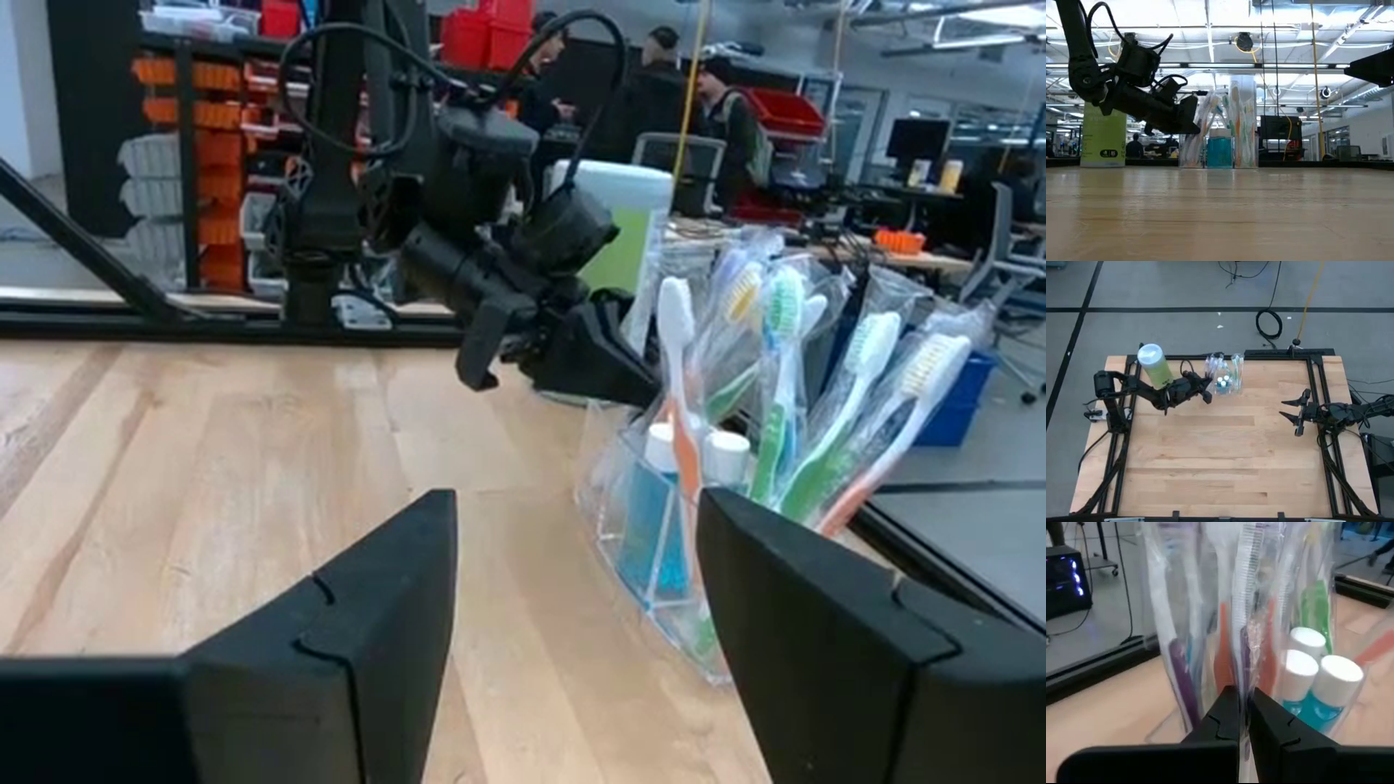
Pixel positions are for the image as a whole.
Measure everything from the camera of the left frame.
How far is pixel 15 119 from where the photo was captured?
3.93m

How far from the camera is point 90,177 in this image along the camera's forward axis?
11.020 feet

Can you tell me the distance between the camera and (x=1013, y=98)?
4.65 m

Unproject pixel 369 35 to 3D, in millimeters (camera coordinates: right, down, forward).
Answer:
(-110, -253, 498)

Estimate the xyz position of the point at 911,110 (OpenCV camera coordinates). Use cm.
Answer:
(260.4, -189.3, 476.5)

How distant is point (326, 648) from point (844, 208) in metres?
3.99

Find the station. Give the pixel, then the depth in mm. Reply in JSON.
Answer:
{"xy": [736, 470], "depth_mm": 305}

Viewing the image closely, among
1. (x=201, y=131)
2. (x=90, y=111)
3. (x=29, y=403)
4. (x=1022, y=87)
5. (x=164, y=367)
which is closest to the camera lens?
(x=29, y=403)

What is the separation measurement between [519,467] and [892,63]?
17.426 feet

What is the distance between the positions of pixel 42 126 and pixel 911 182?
4931mm

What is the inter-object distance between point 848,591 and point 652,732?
10.67 inches

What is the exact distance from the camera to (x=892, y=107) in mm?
4764

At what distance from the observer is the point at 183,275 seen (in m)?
2.76

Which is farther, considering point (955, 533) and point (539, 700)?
point (955, 533)

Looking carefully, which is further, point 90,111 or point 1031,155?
point 1031,155

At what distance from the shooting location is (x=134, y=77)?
2511 millimetres

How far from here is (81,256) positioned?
0.64 m

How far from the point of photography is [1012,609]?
0.40 meters
